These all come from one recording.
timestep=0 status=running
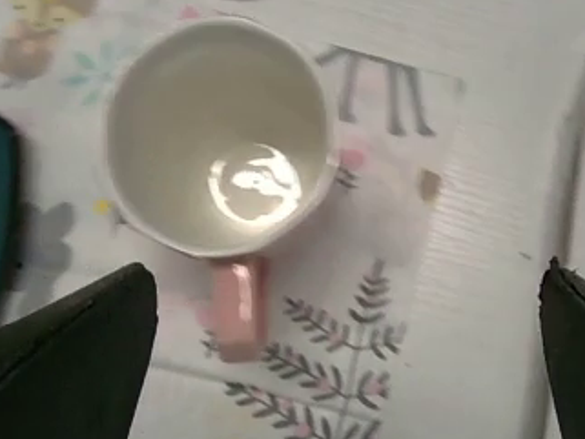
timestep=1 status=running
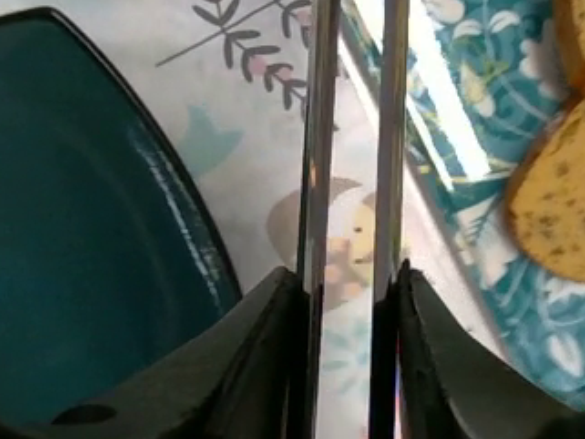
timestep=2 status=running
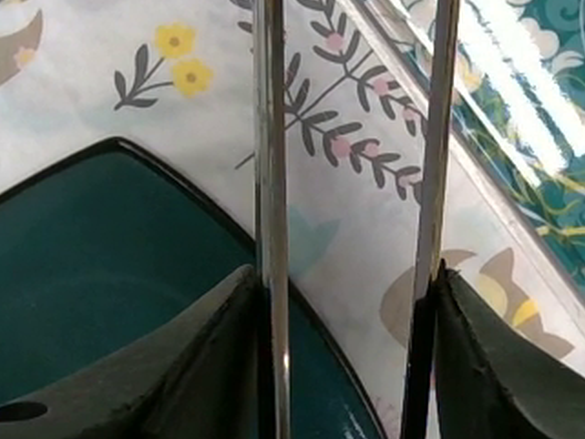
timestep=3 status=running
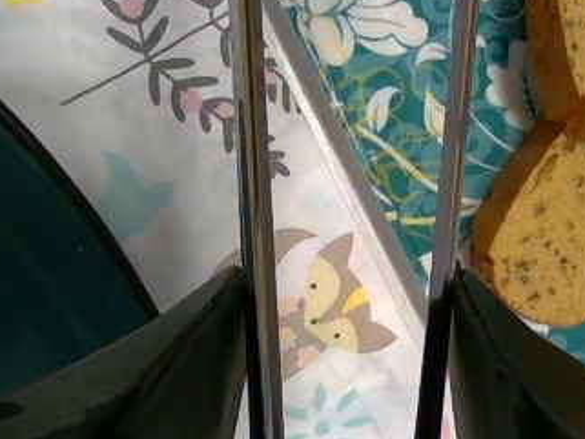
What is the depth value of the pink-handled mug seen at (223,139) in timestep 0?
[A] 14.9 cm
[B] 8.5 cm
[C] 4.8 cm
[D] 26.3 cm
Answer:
[D]
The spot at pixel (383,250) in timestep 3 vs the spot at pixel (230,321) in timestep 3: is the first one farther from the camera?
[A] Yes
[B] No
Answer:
[A]
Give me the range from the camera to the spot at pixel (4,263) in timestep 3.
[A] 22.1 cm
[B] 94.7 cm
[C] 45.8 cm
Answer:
[A]
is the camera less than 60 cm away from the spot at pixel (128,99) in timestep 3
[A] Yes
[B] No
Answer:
[A]
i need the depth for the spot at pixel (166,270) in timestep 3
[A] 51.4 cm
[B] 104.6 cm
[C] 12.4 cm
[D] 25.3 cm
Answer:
[D]
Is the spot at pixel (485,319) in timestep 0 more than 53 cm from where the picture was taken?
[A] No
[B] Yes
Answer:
[A]
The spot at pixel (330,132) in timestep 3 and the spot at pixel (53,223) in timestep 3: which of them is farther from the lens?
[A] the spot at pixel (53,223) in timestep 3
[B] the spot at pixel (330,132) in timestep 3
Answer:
[B]
